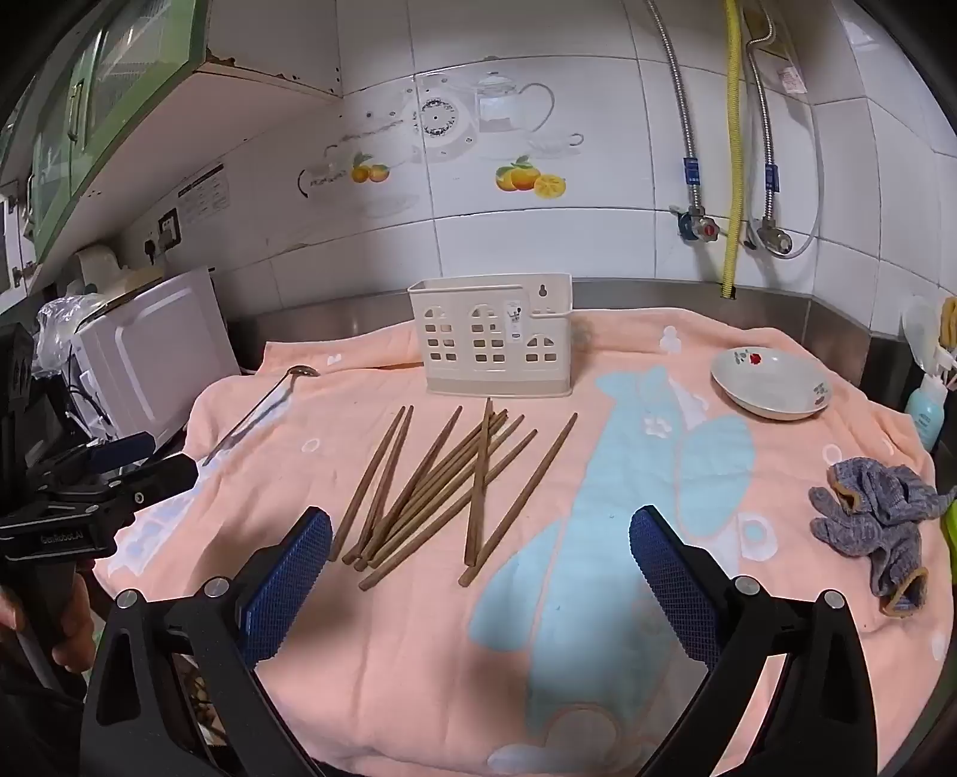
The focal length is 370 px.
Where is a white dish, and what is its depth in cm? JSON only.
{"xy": [776, 384], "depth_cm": 38.7}
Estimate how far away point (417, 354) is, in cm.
55.1
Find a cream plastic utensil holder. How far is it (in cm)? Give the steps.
Position in the image: (493, 335)
Opposite edges: (418, 335), (570, 335)
Span in the image = 570 - 418 = 152 px
Actual span ~ 18.7 cm
Depth = focal length * actual span / span in the image = 370 * 18.7 / 152 = 45.5 cm
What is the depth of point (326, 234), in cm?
53.5
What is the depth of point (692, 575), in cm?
6.9
